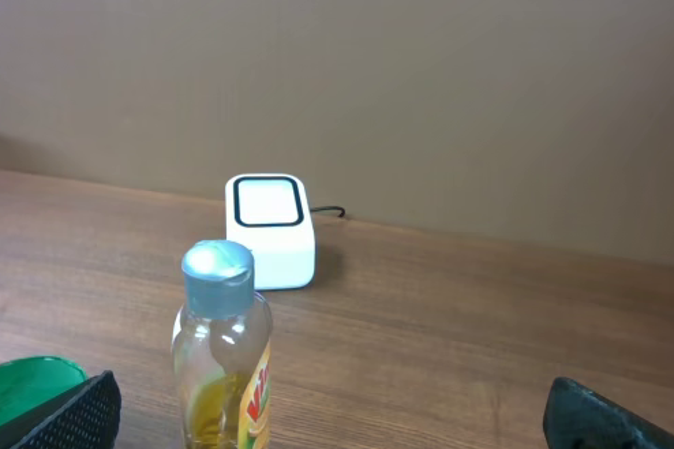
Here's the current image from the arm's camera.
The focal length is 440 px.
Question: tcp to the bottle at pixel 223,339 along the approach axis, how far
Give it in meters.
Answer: 0.088 meters.

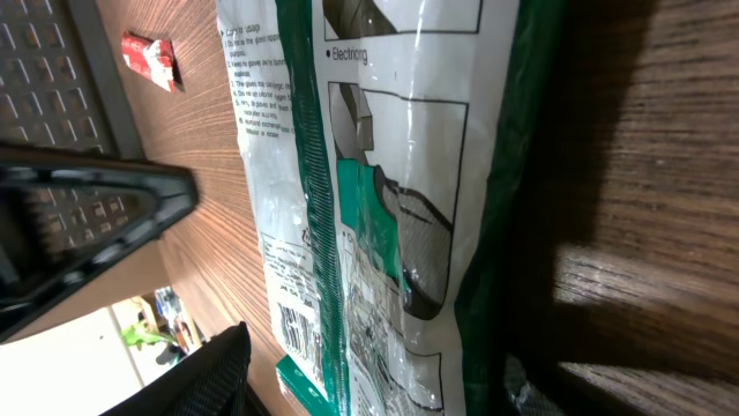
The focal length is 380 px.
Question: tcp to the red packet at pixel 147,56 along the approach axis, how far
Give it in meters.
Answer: 0.211 meters.

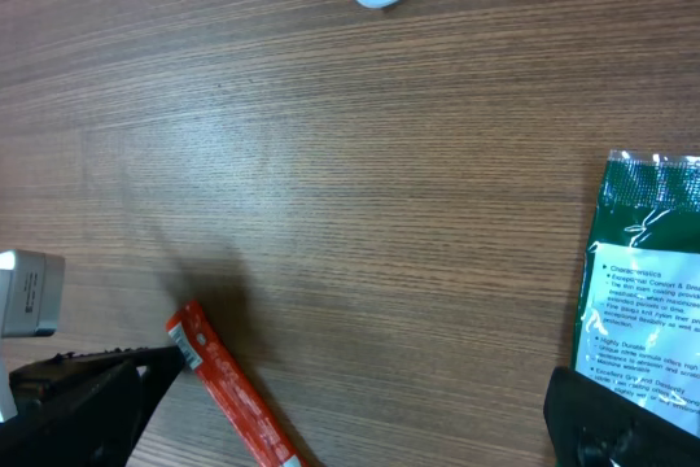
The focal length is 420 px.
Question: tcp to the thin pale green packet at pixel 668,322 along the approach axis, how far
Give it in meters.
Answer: 0.085 meters.

